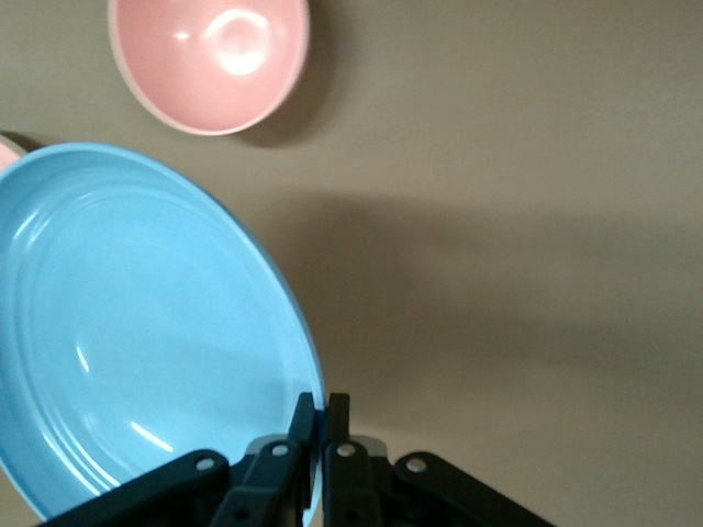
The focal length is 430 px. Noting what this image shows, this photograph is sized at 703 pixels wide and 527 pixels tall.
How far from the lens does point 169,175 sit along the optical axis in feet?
0.512

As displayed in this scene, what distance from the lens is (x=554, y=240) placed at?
0.325m

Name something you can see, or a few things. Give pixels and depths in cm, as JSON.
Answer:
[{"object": "blue plate", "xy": [133, 331], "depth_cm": 20.1}]

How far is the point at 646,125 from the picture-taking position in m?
0.296

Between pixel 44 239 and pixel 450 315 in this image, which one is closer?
pixel 44 239

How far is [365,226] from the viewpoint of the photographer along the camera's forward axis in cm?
34.5

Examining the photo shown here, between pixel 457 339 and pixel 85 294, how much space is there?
0.271 m

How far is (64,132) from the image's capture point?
36.8 centimetres

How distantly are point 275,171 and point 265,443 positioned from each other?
259 mm

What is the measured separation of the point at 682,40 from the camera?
282mm

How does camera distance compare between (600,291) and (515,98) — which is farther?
(600,291)

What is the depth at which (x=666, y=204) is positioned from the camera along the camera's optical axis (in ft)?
1.008

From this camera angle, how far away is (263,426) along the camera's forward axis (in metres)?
0.186

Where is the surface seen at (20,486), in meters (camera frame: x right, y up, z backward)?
(-0.163, -0.108, -0.206)

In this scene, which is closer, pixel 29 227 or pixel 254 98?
pixel 29 227

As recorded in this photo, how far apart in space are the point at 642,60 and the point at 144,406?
0.375 m

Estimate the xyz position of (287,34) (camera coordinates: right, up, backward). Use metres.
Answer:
(-0.046, 0.160, -0.292)

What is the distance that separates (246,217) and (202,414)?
19.6 cm
